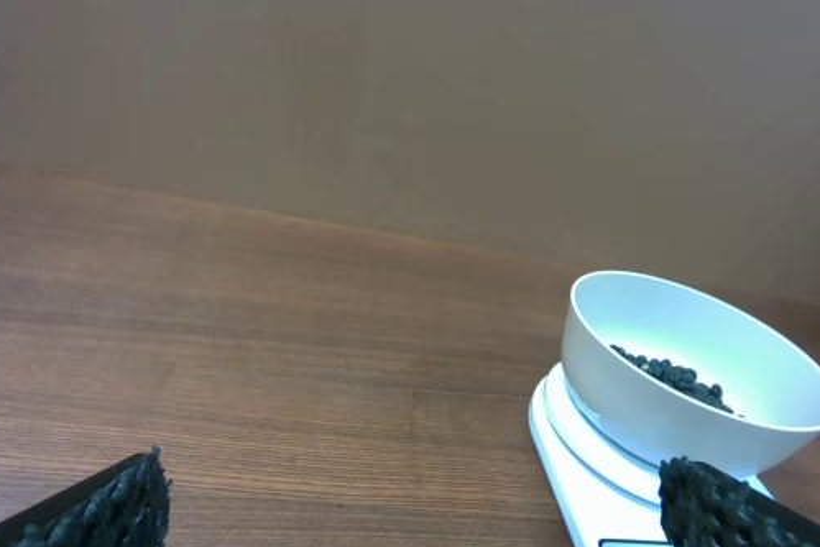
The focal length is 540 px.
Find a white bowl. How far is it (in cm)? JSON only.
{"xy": [640, 312], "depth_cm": 41.0}
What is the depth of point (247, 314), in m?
0.421
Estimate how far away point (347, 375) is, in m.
0.386
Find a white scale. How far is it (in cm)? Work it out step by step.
Pixel: (602, 478)
Edge pixels: (558, 500), (650, 465)
Apparent size = sqrt((650 - 558)**2 + (500 - 465)**2) = 98 px
Real size ~ 5.7 cm
Depth = focal length * real size / apparent size = 540 * 5.7 / 98 = 31.4 cm
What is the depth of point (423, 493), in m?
0.310
